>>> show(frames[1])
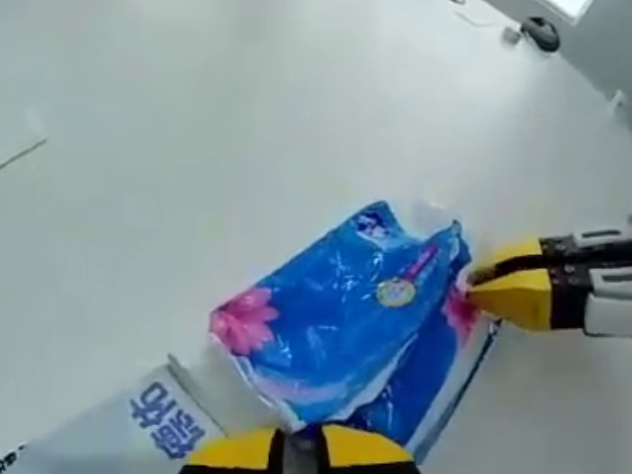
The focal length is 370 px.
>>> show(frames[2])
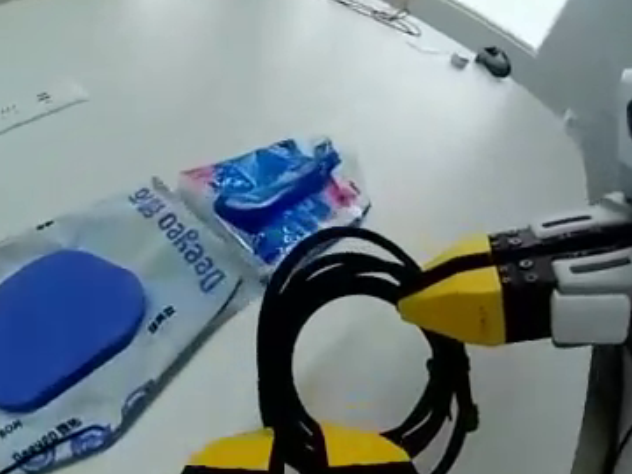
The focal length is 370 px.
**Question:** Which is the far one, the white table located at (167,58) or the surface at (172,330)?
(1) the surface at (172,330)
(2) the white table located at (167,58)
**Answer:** (2)

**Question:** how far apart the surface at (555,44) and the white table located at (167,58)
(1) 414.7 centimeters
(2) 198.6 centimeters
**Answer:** (2)

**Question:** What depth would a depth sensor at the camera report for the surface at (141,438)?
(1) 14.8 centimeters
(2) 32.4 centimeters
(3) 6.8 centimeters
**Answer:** (1)

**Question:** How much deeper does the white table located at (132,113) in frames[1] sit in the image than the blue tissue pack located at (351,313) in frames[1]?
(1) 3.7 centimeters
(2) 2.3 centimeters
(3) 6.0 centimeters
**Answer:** (3)

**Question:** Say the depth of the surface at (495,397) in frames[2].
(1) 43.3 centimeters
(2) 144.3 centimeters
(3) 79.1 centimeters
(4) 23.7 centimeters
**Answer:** (4)

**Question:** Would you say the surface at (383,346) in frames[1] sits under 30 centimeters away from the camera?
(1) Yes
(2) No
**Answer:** (1)

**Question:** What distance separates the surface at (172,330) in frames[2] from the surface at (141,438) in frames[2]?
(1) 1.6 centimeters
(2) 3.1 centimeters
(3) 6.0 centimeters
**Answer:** (3)

